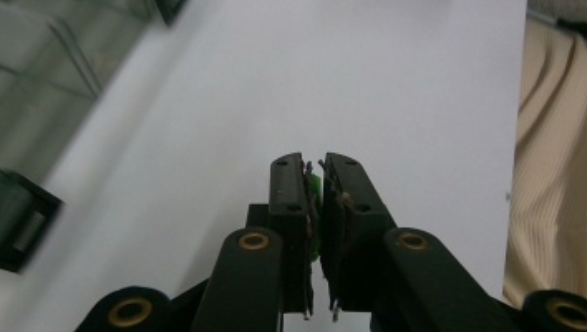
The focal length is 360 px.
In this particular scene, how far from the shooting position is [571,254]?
217mm

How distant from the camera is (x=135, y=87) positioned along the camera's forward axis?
6.01 inches

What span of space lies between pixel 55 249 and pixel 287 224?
0.096 metres

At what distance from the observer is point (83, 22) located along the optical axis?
4.77 inches

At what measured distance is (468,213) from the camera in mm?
151

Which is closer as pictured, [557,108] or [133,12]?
[133,12]

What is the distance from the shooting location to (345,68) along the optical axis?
17.3 cm

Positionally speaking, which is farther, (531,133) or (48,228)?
(531,133)

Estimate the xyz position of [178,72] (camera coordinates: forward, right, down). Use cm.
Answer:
(15.9, -5.1, -4.2)

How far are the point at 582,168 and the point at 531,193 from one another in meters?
0.039

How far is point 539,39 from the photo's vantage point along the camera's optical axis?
293mm

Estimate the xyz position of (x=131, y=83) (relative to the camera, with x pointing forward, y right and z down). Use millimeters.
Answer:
(153, -70, -35)

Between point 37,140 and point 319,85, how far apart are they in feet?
0.372

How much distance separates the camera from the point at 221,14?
17.6 centimetres

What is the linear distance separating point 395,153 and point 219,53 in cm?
9.1

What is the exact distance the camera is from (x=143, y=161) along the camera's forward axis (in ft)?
0.457

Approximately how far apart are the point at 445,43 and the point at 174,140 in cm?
14.3

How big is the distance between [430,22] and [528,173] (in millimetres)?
124

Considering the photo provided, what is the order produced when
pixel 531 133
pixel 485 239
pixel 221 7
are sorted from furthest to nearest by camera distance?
pixel 531 133 → pixel 221 7 → pixel 485 239

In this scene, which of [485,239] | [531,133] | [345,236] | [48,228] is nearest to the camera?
[345,236]

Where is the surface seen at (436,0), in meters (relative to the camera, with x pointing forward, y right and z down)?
(0.201, 0.078, -0.090)

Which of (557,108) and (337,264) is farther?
(557,108)

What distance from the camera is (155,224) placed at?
0.427 ft
